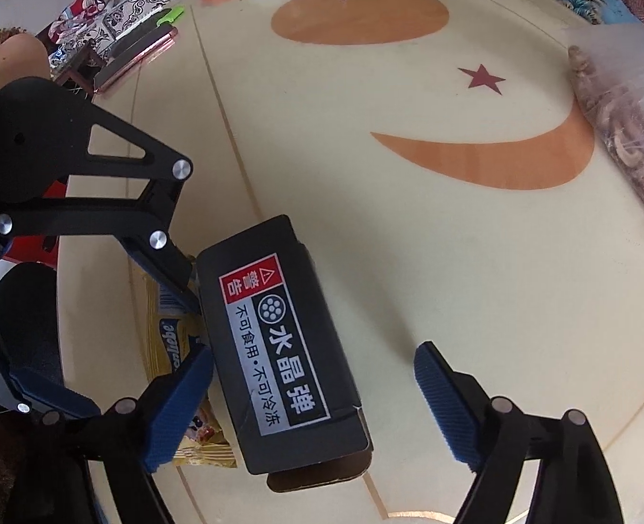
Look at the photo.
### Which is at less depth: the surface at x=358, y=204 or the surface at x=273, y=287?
The surface at x=273, y=287.

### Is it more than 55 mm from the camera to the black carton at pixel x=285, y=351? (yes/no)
Yes.

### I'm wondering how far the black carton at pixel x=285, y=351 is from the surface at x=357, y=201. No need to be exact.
84 mm.

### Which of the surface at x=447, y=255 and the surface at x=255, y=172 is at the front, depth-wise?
The surface at x=447, y=255.

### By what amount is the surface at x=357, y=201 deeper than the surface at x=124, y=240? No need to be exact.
57 mm.

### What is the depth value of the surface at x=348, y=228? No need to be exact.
145 mm.

